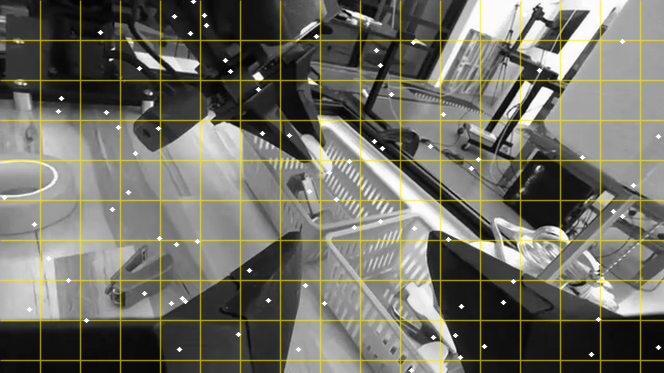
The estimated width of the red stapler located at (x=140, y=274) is 2.7 cm.
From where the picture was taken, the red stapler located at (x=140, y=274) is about 20.8 cm away.
